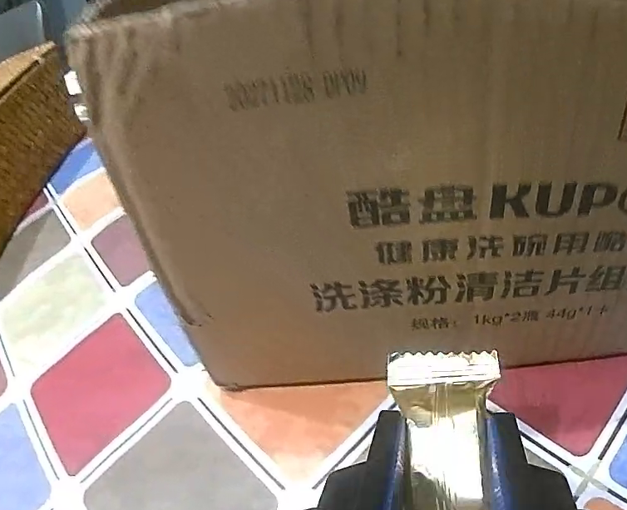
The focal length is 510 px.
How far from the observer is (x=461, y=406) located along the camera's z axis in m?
0.125

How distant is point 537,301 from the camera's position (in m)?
0.158

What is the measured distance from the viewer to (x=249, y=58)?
109mm

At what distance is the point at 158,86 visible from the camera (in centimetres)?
11.5

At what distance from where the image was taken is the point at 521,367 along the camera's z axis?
191mm

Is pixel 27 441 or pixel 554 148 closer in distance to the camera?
pixel 554 148

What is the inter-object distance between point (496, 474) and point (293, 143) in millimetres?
88

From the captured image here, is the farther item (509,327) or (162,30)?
(509,327)

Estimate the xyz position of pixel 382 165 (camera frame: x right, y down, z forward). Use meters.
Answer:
(0.017, -0.022, 0.127)

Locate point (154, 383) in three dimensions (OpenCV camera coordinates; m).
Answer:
(-0.075, 0.056, 0.221)

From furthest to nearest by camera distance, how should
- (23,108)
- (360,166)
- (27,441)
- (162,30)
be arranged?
1. (23,108)
2. (27,441)
3. (360,166)
4. (162,30)

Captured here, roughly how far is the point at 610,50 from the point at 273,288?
117 mm

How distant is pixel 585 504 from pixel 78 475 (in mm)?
204

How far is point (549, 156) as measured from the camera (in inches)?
4.67

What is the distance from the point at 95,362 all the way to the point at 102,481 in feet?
0.216

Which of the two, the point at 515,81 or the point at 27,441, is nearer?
the point at 515,81

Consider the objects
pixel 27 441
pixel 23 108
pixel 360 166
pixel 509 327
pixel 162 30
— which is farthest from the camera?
pixel 23 108

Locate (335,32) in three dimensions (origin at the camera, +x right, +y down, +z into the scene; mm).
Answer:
(3, -48, 103)

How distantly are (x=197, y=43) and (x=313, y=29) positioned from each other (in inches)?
1.03

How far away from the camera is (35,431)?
0.213 m

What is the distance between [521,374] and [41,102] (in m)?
0.413

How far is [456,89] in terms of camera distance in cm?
10.9

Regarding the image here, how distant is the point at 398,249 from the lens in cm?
14.6
